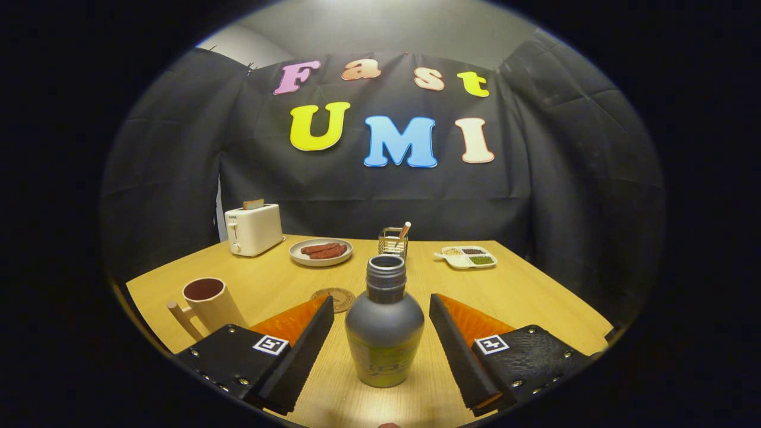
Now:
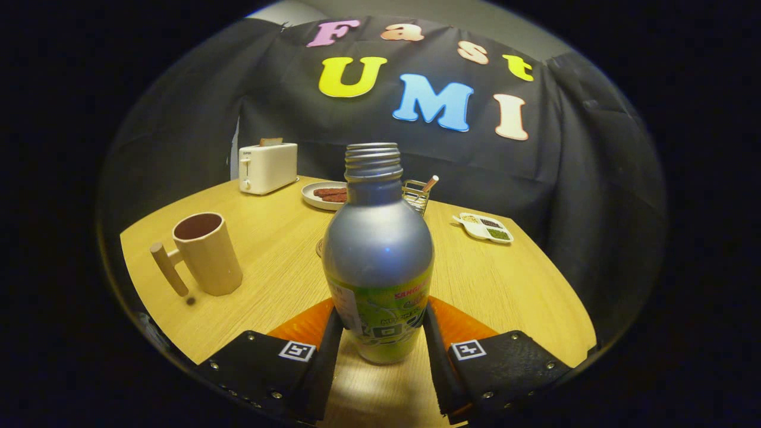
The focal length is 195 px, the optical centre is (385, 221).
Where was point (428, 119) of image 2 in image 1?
[397, 161]
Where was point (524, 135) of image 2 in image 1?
[490, 156]
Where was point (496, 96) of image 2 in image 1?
[457, 122]
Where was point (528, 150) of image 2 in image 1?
[497, 170]
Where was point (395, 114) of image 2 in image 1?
[365, 162]
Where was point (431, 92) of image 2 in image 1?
[396, 132]
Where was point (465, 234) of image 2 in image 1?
[449, 267]
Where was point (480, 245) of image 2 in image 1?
[465, 274]
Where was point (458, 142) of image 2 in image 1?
[429, 178]
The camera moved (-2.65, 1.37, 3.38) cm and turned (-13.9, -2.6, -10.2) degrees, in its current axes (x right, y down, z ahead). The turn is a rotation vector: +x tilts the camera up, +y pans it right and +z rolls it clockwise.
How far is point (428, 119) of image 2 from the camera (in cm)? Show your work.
Same point in image 1: (397, 161)
Lens distortion: too large to triangulate
Depth: about 66.7 cm
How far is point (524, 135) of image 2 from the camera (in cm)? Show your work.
Same point in image 1: (490, 156)
Lens distortion: too large to triangulate
Depth: about 58.9 cm
